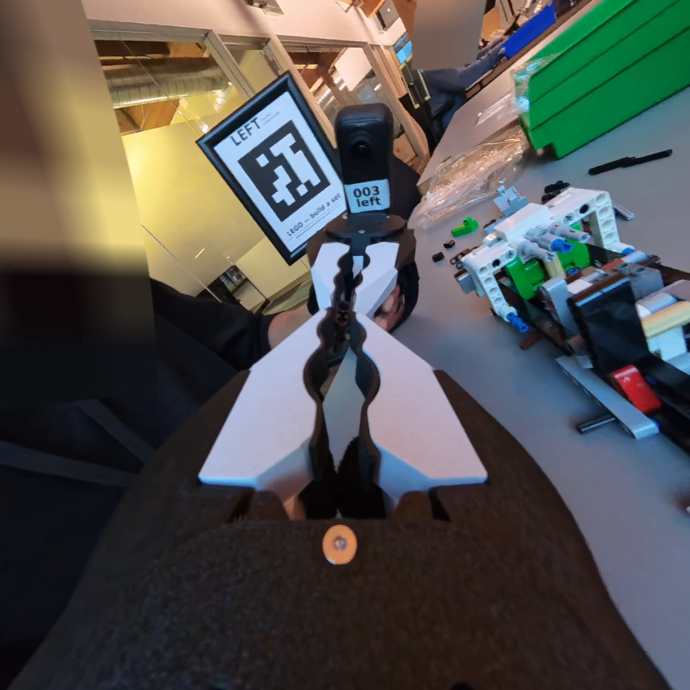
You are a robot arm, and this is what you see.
In terms of distance to the camera, between pixel [438, 385] and pixel [571, 500] the larger belongs to pixel [571, 500].
The estimated depth of pixel [259, 496] from the camera is 6.0 cm.
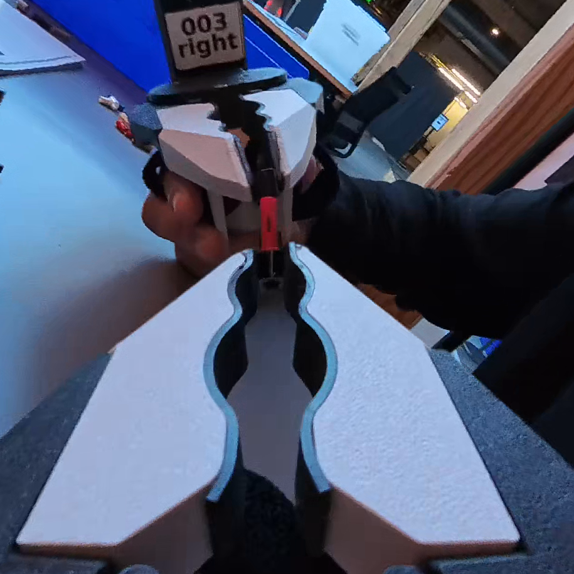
In terms of distance to the camera, between pixel [64, 507] and pixel [55, 367] the larger belongs to pixel [55, 367].
The estimated depth of pixel [157, 103] from the camera is 24.9 cm.
